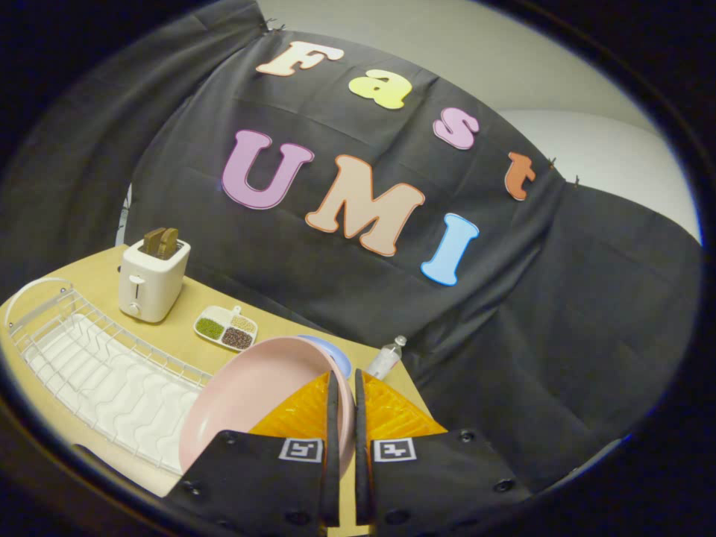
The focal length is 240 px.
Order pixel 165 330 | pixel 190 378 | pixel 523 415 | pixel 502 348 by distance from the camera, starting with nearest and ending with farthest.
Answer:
pixel 190 378 → pixel 165 330 → pixel 523 415 → pixel 502 348

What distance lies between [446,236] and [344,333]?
0.573 metres

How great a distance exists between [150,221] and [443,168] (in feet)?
3.759

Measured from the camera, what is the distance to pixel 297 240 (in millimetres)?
806

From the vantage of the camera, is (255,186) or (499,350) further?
(499,350)

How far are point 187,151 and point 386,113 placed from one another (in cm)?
74.8

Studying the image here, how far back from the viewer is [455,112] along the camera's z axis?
0.739 metres

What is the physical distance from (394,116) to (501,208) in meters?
0.598

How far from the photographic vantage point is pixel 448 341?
96.5 cm

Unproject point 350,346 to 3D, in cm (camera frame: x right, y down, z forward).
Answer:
(-2.4, 31.5, 82.3)

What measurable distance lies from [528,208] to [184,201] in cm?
141.4

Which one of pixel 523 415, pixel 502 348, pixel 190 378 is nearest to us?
pixel 190 378

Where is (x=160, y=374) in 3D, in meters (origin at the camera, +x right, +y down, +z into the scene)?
(-0.367, 0.221, 0.299)

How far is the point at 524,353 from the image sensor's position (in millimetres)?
775

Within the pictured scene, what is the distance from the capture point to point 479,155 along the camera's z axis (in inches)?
31.50

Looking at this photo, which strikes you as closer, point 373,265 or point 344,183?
point 344,183

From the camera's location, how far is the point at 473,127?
0.764 metres

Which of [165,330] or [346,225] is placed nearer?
[165,330]

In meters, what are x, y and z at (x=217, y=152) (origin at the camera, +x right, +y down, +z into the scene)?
(-0.491, -0.480, 0.668)

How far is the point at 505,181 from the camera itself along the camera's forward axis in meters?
0.843

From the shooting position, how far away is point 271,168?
0.723m

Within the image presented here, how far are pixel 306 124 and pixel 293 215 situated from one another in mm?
385

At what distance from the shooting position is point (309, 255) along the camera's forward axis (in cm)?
82.6
